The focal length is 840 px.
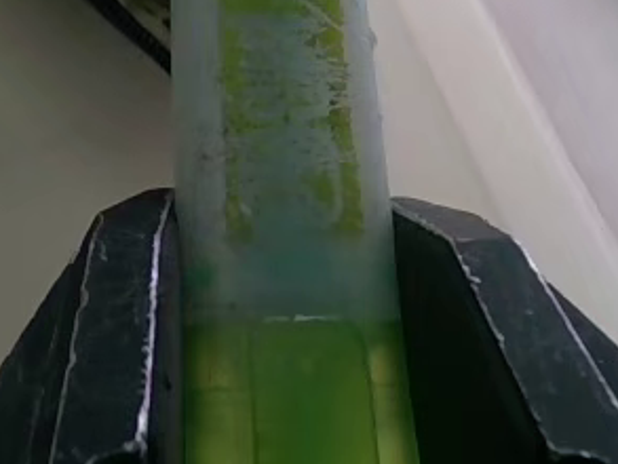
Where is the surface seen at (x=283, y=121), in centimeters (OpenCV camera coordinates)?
(-0.3, -1.2, 9.3)

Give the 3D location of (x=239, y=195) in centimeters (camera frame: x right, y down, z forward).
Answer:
(-0.8, -0.4, 8.9)

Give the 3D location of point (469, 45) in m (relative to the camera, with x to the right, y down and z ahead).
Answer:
(0.053, -0.062, 0.276)

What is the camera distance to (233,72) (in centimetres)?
9.4

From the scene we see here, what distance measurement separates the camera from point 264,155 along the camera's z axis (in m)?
0.091

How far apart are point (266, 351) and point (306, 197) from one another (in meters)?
0.017

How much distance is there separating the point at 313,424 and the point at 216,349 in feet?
0.038

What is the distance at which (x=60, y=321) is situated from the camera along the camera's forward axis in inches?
2.74

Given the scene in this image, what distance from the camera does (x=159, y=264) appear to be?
0.079 meters

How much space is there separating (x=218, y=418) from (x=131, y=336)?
17mm

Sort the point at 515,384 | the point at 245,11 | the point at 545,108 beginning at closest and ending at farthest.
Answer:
the point at 515,384 < the point at 245,11 < the point at 545,108

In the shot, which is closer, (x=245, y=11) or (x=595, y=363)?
(x=595, y=363)

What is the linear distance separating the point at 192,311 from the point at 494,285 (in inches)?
1.15

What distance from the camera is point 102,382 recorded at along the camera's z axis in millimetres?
63

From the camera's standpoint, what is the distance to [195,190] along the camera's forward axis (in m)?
0.089

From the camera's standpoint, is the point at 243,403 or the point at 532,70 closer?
the point at 243,403

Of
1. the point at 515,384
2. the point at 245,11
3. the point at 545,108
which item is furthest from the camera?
the point at 545,108

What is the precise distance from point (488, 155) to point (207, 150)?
180mm

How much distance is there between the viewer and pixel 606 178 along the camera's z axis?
289mm

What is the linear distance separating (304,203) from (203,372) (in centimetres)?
2.1

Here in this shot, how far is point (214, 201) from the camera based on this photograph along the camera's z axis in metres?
0.088

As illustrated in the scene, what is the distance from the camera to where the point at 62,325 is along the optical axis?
6.9 centimetres
